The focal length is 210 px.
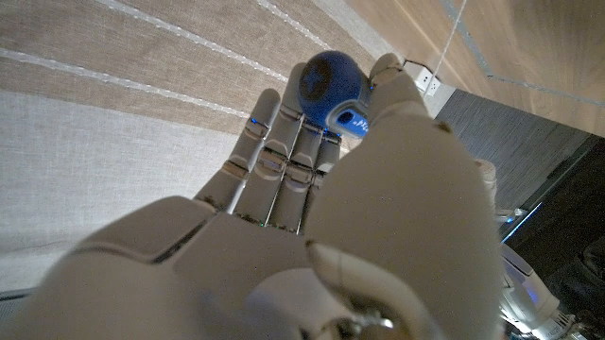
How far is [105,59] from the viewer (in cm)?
35.4

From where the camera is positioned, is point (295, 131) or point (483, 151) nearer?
point (295, 131)

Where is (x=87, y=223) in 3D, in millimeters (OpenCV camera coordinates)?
(-495, 96, 475)

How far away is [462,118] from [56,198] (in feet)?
7.156

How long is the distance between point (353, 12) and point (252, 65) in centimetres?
28.3

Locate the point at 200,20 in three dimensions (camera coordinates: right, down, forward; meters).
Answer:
(-0.194, -0.268, 0.387)

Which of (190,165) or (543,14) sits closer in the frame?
(543,14)

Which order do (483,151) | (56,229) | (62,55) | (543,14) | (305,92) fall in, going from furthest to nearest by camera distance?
(483,151), (56,229), (62,55), (543,14), (305,92)

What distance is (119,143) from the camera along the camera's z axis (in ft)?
1.393

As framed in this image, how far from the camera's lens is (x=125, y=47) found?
1.174 feet

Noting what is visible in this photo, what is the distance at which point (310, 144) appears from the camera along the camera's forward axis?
0.392ft

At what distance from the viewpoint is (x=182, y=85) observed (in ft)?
1.394

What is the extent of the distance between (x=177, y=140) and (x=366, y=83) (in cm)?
49.1

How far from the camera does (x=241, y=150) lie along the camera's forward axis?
109 mm

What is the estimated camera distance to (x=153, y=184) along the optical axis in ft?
1.641

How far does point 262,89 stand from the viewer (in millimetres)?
506

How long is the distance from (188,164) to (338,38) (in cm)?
47.8

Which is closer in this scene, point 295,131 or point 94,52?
point 295,131

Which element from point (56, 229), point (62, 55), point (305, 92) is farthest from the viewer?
point (56, 229)

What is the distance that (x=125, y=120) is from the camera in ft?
1.343

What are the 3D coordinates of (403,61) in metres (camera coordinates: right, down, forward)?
(0.318, -0.352, 0.690)

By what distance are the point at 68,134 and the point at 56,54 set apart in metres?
0.126

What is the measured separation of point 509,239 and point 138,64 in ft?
6.671
